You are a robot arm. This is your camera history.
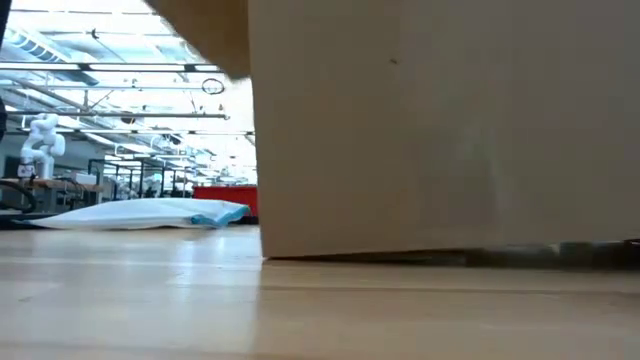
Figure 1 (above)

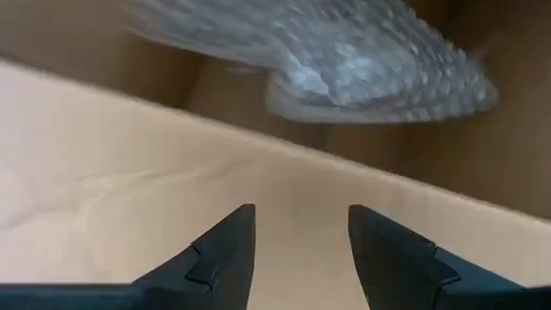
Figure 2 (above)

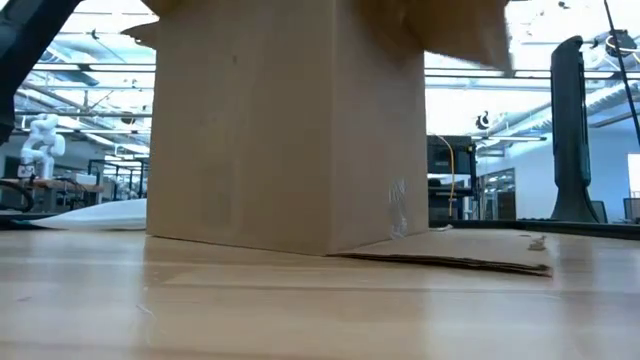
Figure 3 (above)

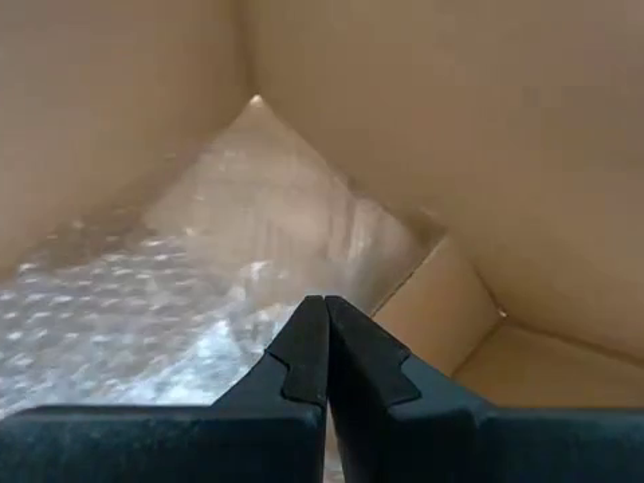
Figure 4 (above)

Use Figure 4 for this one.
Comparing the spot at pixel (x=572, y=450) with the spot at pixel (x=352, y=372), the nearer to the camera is the spot at pixel (x=572, y=450).
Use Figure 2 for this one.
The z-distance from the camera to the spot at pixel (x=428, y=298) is 6.1 cm.
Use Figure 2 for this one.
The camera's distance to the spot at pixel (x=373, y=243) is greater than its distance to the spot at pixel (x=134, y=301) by 5.2 cm.
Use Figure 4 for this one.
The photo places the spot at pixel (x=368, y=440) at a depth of 6.9 cm.
